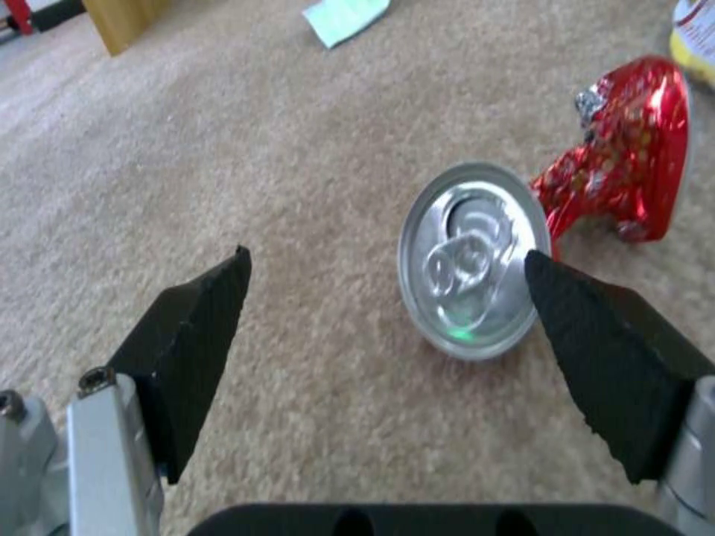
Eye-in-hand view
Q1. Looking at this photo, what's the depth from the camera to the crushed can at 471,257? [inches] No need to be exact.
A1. 6 in.

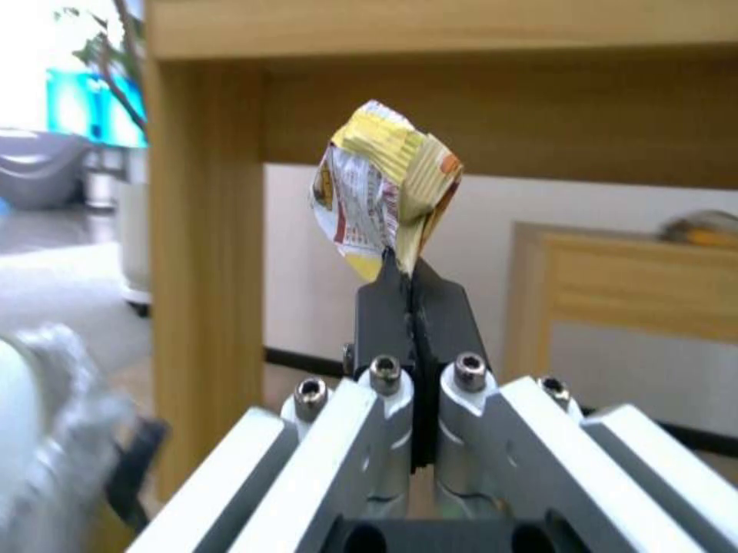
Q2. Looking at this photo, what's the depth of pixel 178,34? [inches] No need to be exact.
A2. 30 in.

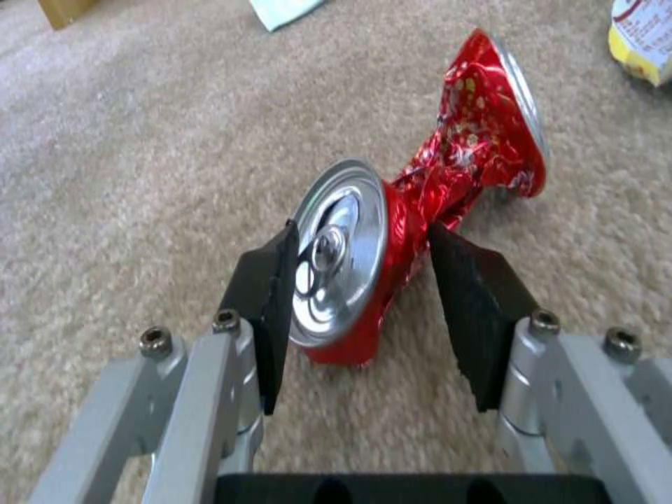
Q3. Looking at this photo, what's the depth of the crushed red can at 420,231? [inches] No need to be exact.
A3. 5 in.

